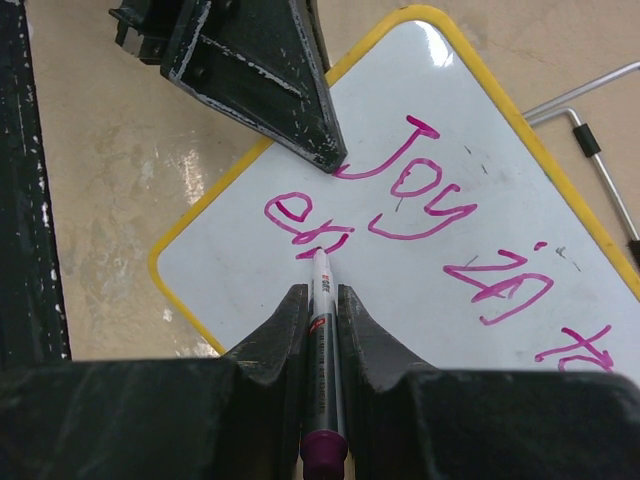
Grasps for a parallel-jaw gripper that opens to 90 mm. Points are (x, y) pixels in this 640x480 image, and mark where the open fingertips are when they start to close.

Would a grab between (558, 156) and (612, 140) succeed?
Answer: Yes

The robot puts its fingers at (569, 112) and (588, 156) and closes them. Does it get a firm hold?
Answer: No

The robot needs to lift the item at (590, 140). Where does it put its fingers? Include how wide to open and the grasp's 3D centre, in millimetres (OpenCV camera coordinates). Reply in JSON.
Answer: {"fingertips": [[564, 147], [597, 132]], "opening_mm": 31, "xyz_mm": [204, -86, 313]}

